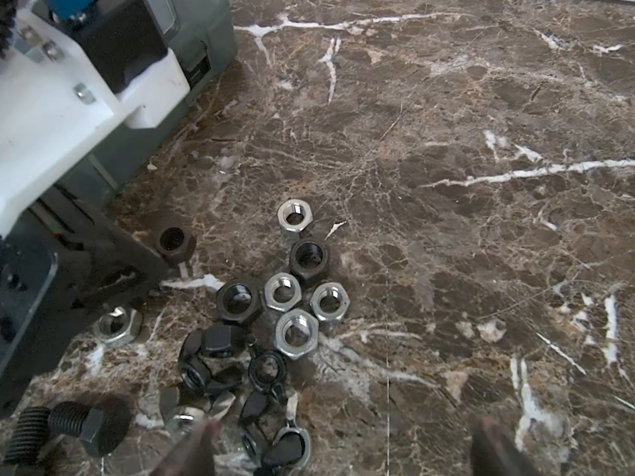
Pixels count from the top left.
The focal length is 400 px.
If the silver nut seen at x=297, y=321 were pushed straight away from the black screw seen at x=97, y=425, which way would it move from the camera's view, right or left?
right
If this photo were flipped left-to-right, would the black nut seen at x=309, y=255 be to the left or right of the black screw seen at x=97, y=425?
left
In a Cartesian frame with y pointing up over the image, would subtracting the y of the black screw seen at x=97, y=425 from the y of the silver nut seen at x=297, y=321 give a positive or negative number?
positive
